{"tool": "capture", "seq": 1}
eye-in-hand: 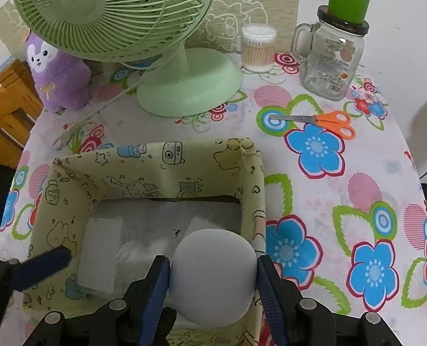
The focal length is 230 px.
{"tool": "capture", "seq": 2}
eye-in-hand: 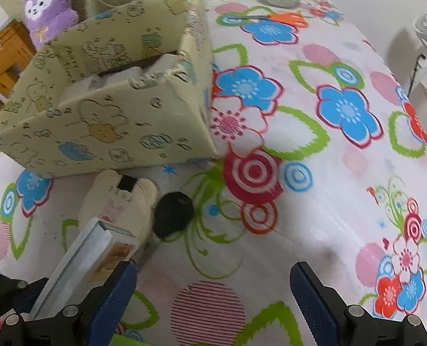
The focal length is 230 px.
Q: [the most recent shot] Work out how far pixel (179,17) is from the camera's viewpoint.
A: 0.194 meters
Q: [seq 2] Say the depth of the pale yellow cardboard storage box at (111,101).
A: 0.113 meters
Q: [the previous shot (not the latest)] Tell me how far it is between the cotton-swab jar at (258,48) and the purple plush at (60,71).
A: 0.332 meters
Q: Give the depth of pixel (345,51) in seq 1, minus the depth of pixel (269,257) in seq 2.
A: 0.073 meters
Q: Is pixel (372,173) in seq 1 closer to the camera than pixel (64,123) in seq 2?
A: nope
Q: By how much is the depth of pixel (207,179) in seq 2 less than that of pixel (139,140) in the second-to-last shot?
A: 0.119 meters
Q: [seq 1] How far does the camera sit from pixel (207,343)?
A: 0.123 meters
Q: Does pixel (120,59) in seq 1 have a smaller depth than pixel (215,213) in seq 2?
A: nope
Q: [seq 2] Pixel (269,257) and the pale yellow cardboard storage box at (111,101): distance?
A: 0.149 meters
